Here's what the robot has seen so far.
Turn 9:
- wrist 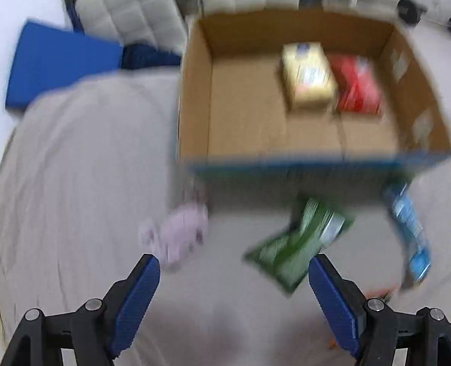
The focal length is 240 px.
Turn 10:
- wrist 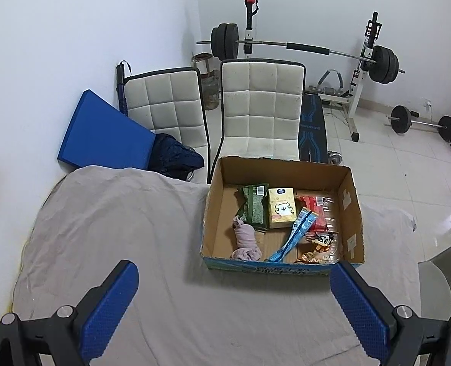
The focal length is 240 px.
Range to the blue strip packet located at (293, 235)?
Roughly 49.4 centimetres.

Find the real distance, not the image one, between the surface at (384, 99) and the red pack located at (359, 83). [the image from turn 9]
Roughly 7.4 centimetres.

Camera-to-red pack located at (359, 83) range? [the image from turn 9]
Roughly 30.1 centimetres.

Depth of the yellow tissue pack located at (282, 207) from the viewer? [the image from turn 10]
Roughly 53.4 centimetres.

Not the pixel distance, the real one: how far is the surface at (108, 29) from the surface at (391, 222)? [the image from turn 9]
Roughly 124.6 centimetres.

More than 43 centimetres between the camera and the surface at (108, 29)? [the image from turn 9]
Yes.

